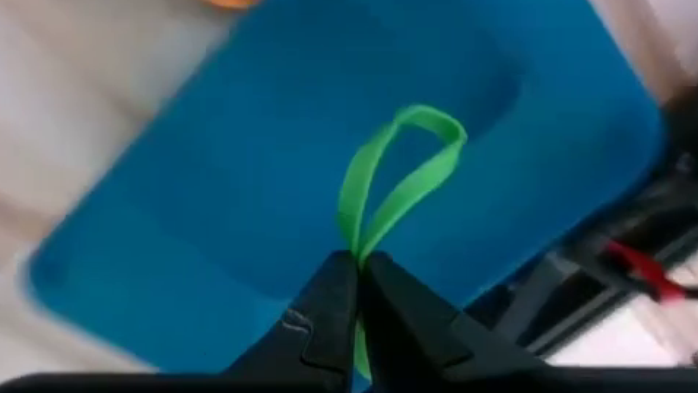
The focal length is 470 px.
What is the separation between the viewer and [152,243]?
0.206 metres

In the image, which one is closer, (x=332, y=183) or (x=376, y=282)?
(x=376, y=282)

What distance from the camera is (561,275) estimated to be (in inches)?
9.68

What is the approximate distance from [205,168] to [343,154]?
61 millimetres

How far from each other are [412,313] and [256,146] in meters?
0.144

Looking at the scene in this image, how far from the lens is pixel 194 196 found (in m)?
0.210

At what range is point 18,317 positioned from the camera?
22.9 centimetres

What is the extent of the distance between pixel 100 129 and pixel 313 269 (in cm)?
11.6

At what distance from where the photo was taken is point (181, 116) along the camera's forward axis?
0.192 metres

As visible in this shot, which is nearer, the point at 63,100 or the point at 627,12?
the point at 63,100

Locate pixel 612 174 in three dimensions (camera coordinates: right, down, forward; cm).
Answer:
(9.4, -0.8, 17.5)

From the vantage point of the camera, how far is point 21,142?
188 millimetres

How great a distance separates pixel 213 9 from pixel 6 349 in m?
0.209

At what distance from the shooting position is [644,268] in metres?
0.233

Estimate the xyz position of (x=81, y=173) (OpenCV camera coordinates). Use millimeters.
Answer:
(-117, -10, 199)

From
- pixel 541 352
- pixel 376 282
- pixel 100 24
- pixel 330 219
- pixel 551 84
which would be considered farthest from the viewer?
pixel 541 352

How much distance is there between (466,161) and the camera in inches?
8.71
